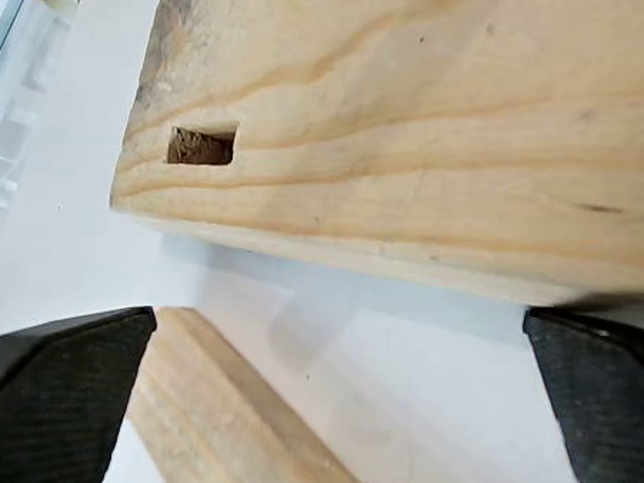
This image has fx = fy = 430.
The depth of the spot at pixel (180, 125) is 140 millimeters.
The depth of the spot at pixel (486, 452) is 85 millimeters.
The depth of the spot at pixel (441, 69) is 85 millimeters.
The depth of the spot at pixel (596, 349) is 63 millimeters.
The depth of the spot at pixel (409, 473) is 95 millimeters.
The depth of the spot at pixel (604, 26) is 68 millimeters.
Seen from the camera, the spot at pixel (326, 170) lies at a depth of 92 millimeters.
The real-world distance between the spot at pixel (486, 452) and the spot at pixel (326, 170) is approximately 68 millimeters.
